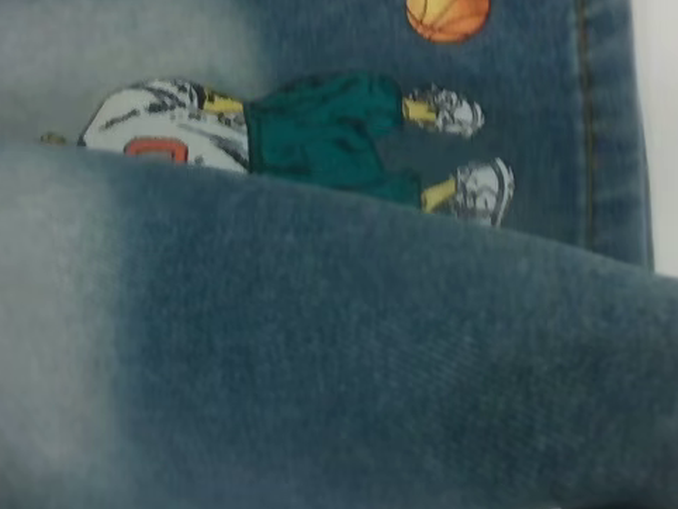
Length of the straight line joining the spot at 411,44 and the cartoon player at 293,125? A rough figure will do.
Around 50 mm.
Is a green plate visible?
nope
